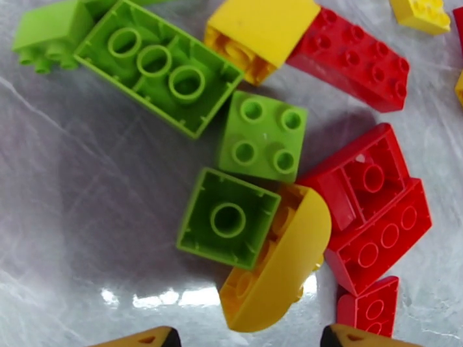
To correct an aim that landed on the small green brick at (263, 139) when the green lego at (49, 47) was the target, which way in the image should it move, left or right?
(A) right (B) left
=> B
If image x increased to the left instead, would the x of the green lego at (49, 47) minus the x of the yellow brick at (425, 15) be positive or negative?
(A) positive (B) negative
=> A
Which edge of the image, left or right, should be trimmed inward to remove the yellow brick at (425, 15) while keeping the small green brick at (263, 139)?
(A) right (B) left
=> A
To focus on the green lego at (49, 47) instead of the yellow brick at (425, 15), should a photographer set the lens farther or nearer?
(A) farther (B) nearer
=> B
